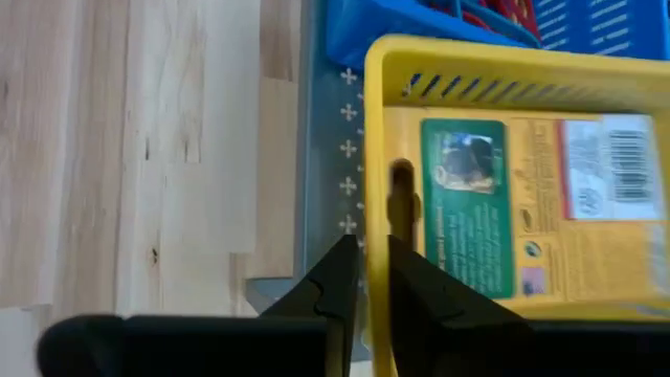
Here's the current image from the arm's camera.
1. What's the remaining forward stroke to the blue basket @ (618,27)?
(A) 8 cm (B) 18 cm (C) 37 cm
A
2. Does aligning the hand with the yellow basket @ (578,83) involve moving right?
(A) No (B) Yes
B
3. From the wrist camera's point of view, how high or low is the blue basket @ (618,27) relative to the gripper's aim?
(A) down by 7 cm (B) up by 7 cm
B
4. For the next grasp on the blue basket @ (618,27), shift left or shift right?
(A) left (B) right
B
5. Forward distance along the gripper's pointing direction, fingertips to the yellow basket @ (578,83)?
(A) 1 cm (B) 2 cm (C) 3 cm (D) 5 cm
C
